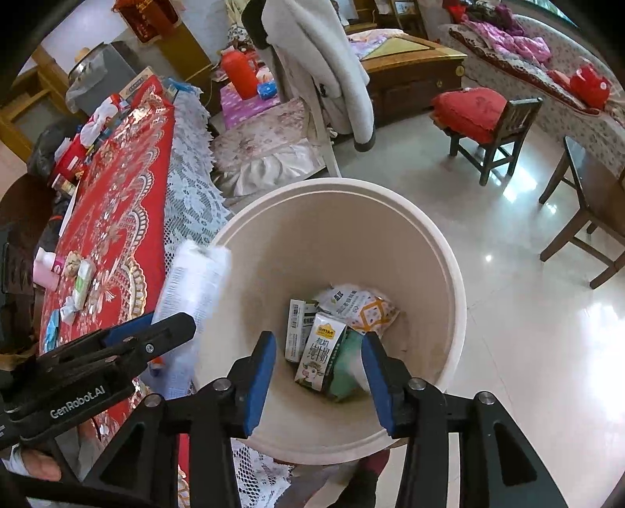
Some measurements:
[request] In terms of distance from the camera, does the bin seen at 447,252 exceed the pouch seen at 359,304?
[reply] no
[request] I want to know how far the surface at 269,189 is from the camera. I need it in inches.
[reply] 27.1 in
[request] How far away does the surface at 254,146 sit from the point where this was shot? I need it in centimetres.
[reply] 68.5 cm
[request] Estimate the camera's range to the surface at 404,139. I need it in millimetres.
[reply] 1114 mm
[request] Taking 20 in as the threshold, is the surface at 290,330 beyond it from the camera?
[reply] no
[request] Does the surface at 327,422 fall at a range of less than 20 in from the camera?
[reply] yes
